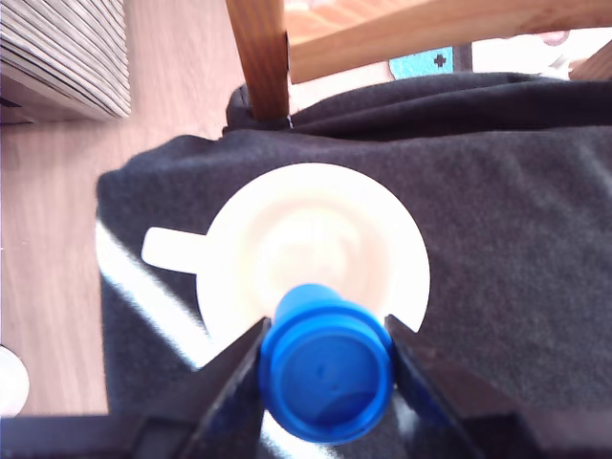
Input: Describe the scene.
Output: A gripper holds a shiny blue object over a white mug, seen from above. The mug sits on dark grey fabric, with a bright strip of light across it. Wooden bars and a wood-look surface are visible around the fabric.
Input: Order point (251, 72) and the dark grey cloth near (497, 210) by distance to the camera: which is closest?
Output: dark grey cloth near (497, 210)
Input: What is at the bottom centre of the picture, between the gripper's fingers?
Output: It is a shiny blue object with a round end, possibly a coffee capsule.
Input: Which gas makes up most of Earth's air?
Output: Nitrogen
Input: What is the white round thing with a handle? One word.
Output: Cup
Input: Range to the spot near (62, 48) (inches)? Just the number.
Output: 22.7
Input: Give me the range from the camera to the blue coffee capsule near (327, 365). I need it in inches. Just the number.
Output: 3.8
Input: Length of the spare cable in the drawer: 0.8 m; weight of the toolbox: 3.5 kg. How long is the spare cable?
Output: The spare cable is 0.8 m long.
